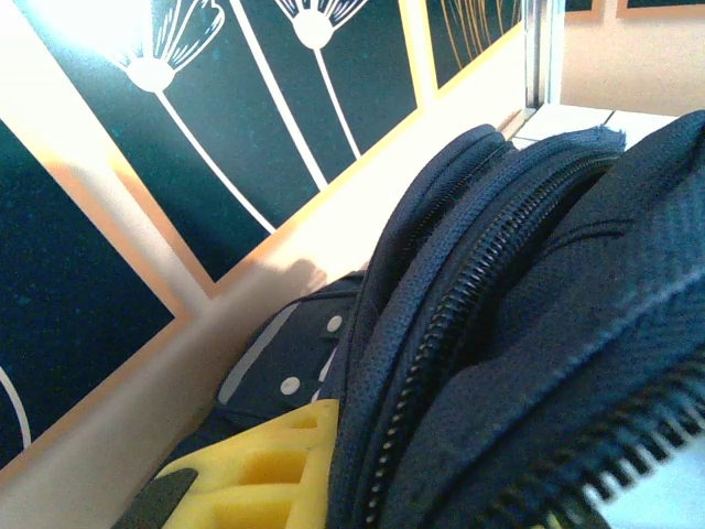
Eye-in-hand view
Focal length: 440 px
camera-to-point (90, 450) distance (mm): 343
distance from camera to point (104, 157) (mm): 285
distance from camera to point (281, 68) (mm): 360
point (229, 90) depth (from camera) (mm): 333
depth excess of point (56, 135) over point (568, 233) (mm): 188
